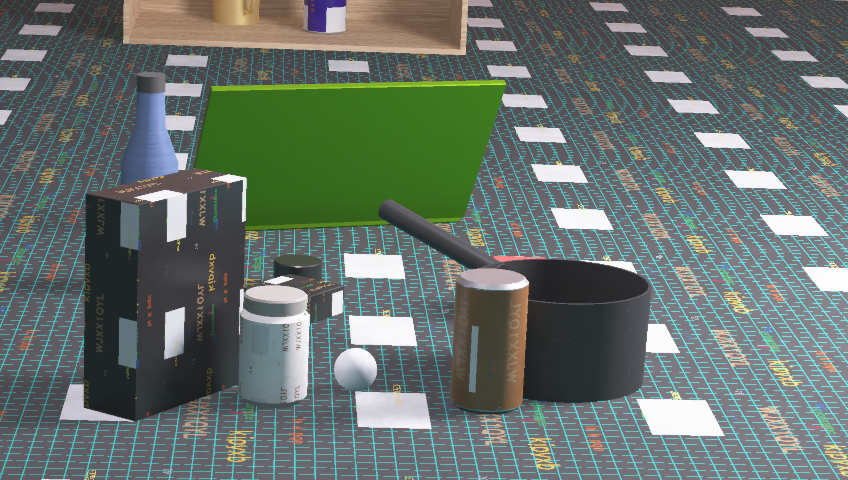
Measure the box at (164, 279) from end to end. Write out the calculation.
Physical size ≈ 21.1 cm
Edges: (163, 410), (165, 175)
Size in the image = √((165 - 163)² + (410 - 175)²) = 235 px
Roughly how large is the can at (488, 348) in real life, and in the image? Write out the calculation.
Physical size ≈ 13.1 cm
Edges: (485, 414), (493, 269)
Size in the image = √((493 - 485)² + (414 - 269)²) = 145 px
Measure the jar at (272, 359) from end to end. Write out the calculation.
Physical size ≈ 10.9 cm
Edges: (271, 407), (275, 286)
Size in the image = √((275 - 271)² + (407 - 286)²) = 121 px
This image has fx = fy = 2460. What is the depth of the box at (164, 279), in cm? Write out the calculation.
Distance from the camera = focal length × physical size / size in the image = 2460 × 21.1 / 235 = 220.9 cm
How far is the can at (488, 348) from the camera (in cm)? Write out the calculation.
Distance from the camera = focal length × physical size / size in the image = 2460 × 13.1 / 145 = 222.2 cm
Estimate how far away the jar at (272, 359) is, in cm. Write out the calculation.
Distance from the camera = focal length × physical size / size in the image = 2460 × 10.9 / 121 = 221.6 cm
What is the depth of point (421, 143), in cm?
284.9
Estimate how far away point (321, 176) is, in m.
2.843
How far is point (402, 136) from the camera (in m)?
2.832
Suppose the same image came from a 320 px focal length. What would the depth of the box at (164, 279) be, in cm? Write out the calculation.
Distance from the camera = focal length × physical size / size in the image = 320 × 21.1 / 235 = 28.7 cm
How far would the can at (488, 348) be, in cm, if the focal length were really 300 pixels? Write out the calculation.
Distance from the camera = focal length × physical size / size in the image = 300 × 13.1 / 145 = 27.1 cm
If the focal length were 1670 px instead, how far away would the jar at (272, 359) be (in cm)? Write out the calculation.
Distance from the camera = focal length × physical size / size in the image = 1670 × 10.9 / 121 = 150.4 cm
